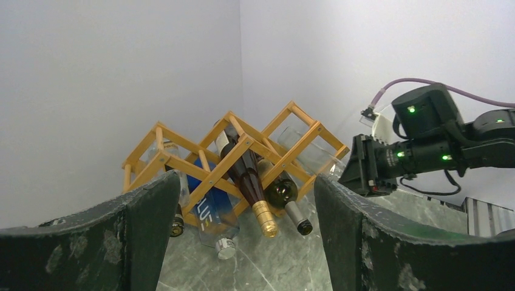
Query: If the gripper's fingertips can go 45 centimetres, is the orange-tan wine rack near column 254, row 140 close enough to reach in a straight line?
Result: Yes.
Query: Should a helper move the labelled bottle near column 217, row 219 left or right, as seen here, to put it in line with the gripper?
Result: right
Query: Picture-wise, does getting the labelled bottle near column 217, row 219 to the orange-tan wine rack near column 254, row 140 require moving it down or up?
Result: up
